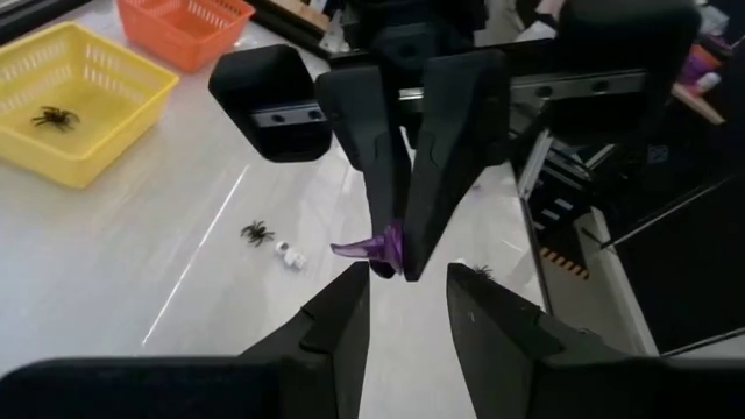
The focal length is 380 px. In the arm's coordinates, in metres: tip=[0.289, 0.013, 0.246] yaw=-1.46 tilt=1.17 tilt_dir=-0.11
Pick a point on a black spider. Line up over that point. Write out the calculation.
Black spider: at (52, 116)
Going straight down, the gripper lands: below the image
Gap right in the image ~ -0.238 m
Gap up in the image ~ 0.250 m
Image right, in the arm's axes = (cos(yaw), sin(yaw)) = (cos(-1.46), sin(-1.46)) = (0.111, -0.994)
Image up, in the arm's axes = (-sin(yaw), cos(yaw)) = (0.994, 0.111)
Move = gap right * image right + gap up * image up = -0.238 * (0.111, -0.994) + 0.250 * (0.994, 0.111) = (0.222, 0.264) m
New position = tip + move = (0.289, 0.013) + (0.222, 0.264) = (0.511, 0.277) m
Distance to move = sqrt(0.222**2 + 0.264**2) = 0.345 m
Lined up already (within 0.02 m)? 0.345 >= 0.02, so no
